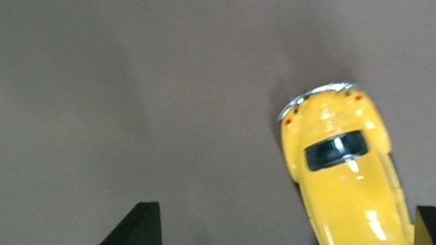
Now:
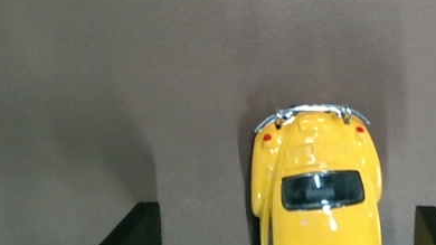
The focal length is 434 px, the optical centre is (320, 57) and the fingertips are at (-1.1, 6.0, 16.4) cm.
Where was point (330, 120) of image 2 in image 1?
[334, 96]
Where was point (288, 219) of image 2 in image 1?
[315, 178]
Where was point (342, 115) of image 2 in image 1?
[343, 90]
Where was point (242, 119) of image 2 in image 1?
[269, 114]
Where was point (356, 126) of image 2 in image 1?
[355, 96]
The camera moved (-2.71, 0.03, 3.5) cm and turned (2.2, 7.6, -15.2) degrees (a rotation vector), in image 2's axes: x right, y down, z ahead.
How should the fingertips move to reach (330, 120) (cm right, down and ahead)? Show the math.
In image 1: (334, 96)
Lens distortion: small
Corrected for the turn = (334, 96) rotated by (-2.2, -7.6, 15.2) degrees = (264, 108)
Parallax in x = 264 − 330 = -66 px
Pixels from centre = 264 − 320 = -56 px
Depth = (focal length × move right − pixels from centre × move ahead) ÷ parallax = (434 × (-2.71) − (-56) × 3.5) ÷ (-66) = (-1176.14 − (-196)) ÷ (-66) = -980.14 ÷ (-66) = 14.9 cm
Right of the camera = (x − centre x) × depth ÷ focal length = (330 − 320) × 14.9 ÷ 434 = 0.3 cm
Down from the camera = (y − centre y) × depth ÷ focal length = (120 − 57) × 14.9 ÷ 434 = 2.2 cm
Offset = (right, down, depth) − fingertips = (0.3, 2.2, 14.9) − (-1.1, 6.0, 16.4) = (1.4, -3.8, -1.5) cm
Would the fingertips close on that exact spot? no
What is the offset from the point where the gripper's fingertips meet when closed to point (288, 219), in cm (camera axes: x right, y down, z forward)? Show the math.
In image 1: (315, 178)
Lens distortion: small
Corrected for the turn = (315, 178) rotated by (-2.2, -7.6, 15.2) degrees = (222, 185)
Parallax in x = 222 − 288 = -66 px
Pixels from centre = 222 − 320 = -98 px
Depth = (focal length × move right − pixels from centre × move ahead) ÷ parallax = (434 × (-2.71) − (-98) × 3.5) ÷ (-66) = (-1176.14 − (-343)) ÷ (-66) = -833.14 ÷ (-66) = 12.6 cm
Right of the camera = (x − centre x) × depth ÷ focal length = (288 − 320) × 12.6 ÷ 434 = -0.9 cm
Down from the camera = (y − centre y) × depth ÷ focal length = (219 − 57) × 12.6 ÷ 434 = 4.7 cm
Offset = (right, down, depth) − fingertips = (-0.9, 4.7, 12.6) − (-1.1, 6.0, 16.4) = (0.2, -1.3, -3.8) cm
Would the fingertips close on that exact spot? maybe
